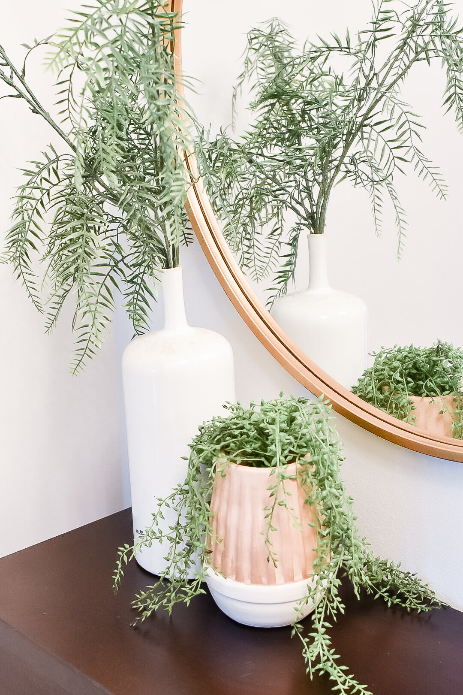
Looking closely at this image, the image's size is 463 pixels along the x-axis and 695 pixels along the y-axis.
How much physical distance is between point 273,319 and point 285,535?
301 millimetres

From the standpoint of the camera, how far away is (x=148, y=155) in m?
0.70

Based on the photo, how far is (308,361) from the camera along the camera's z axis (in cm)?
76

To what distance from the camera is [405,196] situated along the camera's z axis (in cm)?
64

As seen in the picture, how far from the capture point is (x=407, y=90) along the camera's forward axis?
25.0 inches

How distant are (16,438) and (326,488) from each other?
588 mm

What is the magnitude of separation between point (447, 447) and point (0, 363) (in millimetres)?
685

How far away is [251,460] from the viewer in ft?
2.05

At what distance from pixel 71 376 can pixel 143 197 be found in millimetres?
435

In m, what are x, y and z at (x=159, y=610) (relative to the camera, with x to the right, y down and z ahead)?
(-0.09, 0.32, 0.71)

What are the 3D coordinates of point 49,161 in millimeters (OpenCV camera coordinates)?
(-247, -251, 782)

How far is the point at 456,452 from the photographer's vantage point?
0.65 meters

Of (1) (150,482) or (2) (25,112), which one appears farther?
(2) (25,112)

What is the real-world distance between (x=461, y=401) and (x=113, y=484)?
0.72 metres

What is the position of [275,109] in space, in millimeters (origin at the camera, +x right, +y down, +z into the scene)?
(57, -308, 746)

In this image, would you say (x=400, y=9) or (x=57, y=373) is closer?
(x=400, y=9)

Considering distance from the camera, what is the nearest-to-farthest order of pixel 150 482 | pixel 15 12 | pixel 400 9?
pixel 400 9, pixel 150 482, pixel 15 12

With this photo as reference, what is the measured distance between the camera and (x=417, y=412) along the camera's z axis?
2.29 ft

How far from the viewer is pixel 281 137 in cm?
75

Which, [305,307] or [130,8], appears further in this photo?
[305,307]

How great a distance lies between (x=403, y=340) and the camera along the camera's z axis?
0.66 metres

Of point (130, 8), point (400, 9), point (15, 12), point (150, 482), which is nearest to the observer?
point (130, 8)

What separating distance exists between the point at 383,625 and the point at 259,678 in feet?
0.54
